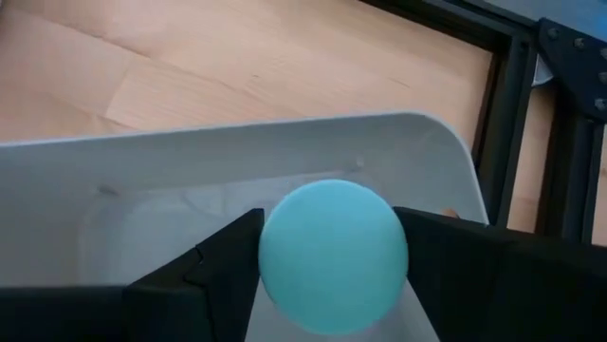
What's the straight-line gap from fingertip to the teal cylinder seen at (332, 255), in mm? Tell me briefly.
The teal cylinder seen at (332, 255) sits 23 millimeters from the gripper's fingertips.
